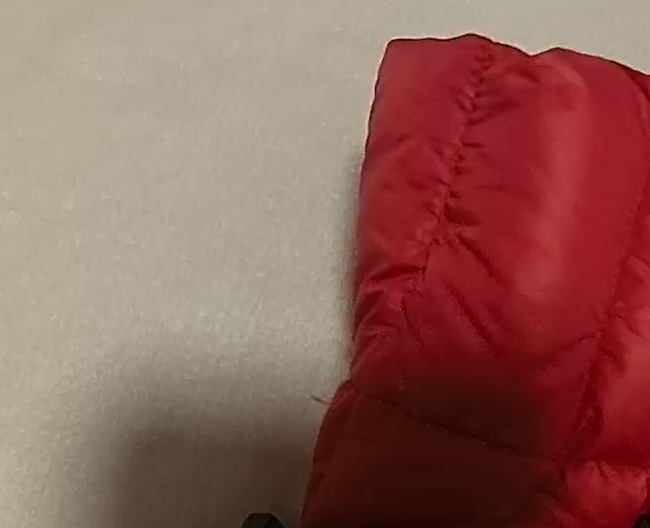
Query: I wonder if the spot at pixel x=569, y=130 is further away from the camera than the spot at pixel x=45, y=44.
Result: No
Query: Compute the depth of the spot at pixel x=259, y=507 in camera coordinates. Measure in mm. No need to be exact. Reply in plain English.
Result: The photo places the spot at pixel x=259, y=507 at a depth of 113 mm.
Query: depth of the spot at pixel x=443, y=358
Measure in mm. No need to be exact. Reply in plain English.
Result: The distance between the lens and the spot at pixel x=443, y=358 is 101 mm.
Query: If I'm looking through this camera, how far away is the spot at pixel x=617, y=460? Measure in mm. No need to be exact. Reply in plain English.
Result: Judging by eye, the spot at pixel x=617, y=460 is 95 mm from the camera.
Query: Does the spot at pixel x=54, y=57 appear closer to the camera than the spot at pixel x=45, y=366 in this picture?
Result: No
